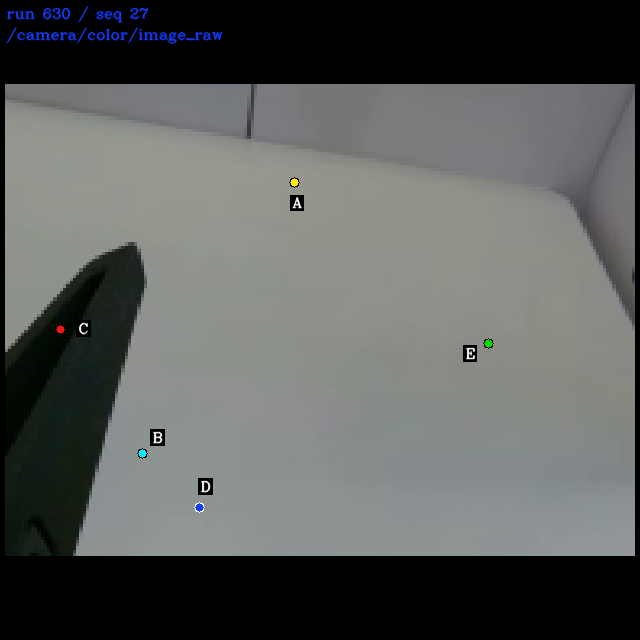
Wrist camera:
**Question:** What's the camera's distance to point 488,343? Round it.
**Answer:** 50 centimeters.

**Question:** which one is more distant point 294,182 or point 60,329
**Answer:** Point 294,182.

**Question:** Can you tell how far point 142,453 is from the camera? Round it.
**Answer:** 38 centimeters.

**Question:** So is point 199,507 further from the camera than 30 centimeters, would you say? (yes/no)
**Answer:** Yes.

